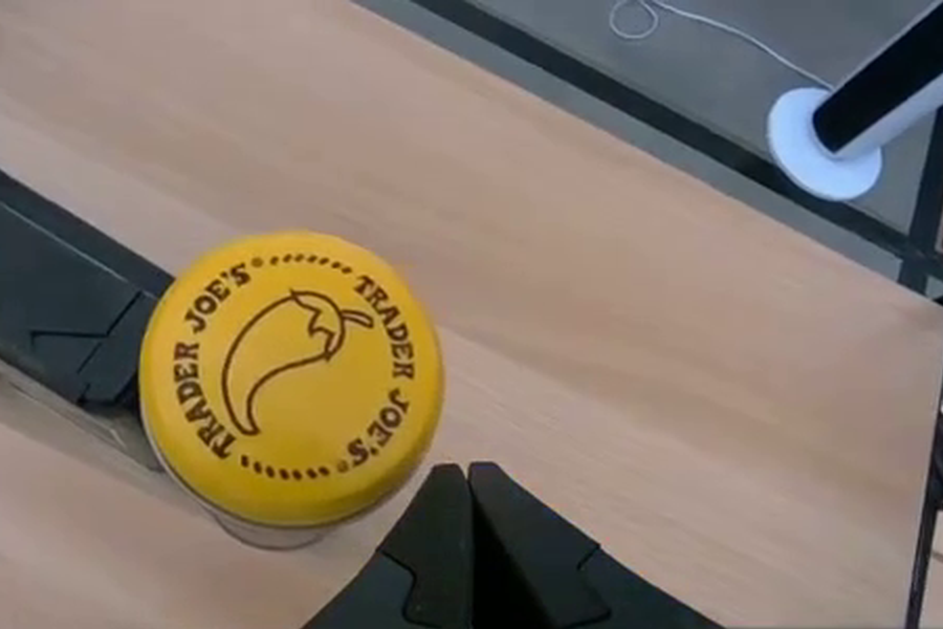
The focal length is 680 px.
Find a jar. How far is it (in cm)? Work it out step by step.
Position in the image: (290, 357)
Opposite edges: (168, 473), (409, 291)
Size in pixels = √((409 - 168)² + (473 - 291)²) = 302 px
True size ≈ 4.8 cm
Depth = focal length · true size / size in pixels = 680 · 4.8 / 302 = 10.8 cm
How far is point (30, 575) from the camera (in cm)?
32.0
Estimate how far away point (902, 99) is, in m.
1.363
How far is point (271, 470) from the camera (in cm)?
10.2
